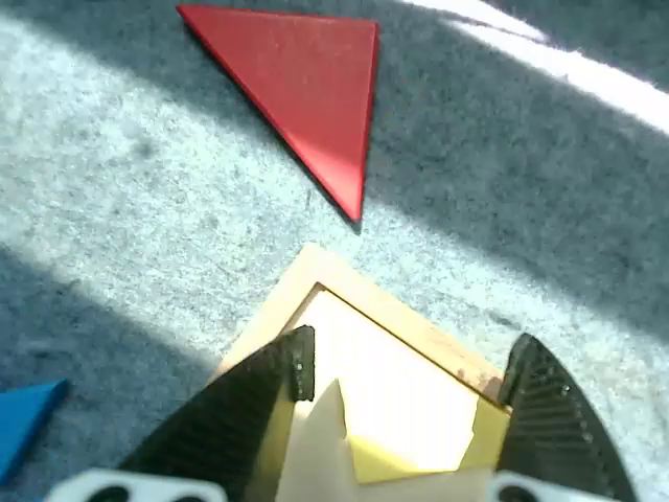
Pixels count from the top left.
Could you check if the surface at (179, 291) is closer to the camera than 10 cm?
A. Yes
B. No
B
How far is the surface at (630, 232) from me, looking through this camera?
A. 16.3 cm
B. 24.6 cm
A
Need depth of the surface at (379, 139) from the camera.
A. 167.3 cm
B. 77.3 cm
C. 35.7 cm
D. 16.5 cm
D
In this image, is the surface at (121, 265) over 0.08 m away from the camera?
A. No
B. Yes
B
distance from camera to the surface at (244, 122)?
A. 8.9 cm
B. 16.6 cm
B
